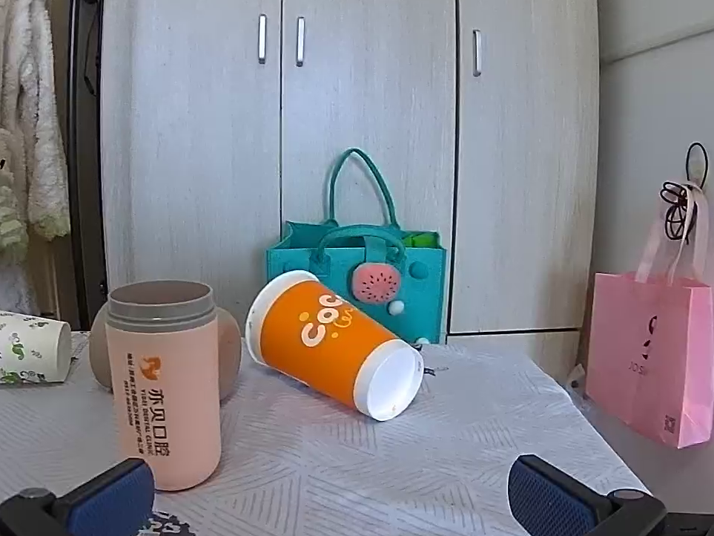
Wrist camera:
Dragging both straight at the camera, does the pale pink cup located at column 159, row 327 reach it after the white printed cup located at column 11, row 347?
no
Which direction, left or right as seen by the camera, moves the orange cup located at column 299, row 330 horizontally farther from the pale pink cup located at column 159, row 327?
right
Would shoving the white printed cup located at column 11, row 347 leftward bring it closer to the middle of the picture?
no
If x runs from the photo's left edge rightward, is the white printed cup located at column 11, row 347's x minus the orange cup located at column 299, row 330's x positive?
no
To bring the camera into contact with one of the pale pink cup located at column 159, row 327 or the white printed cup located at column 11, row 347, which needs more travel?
the white printed cup
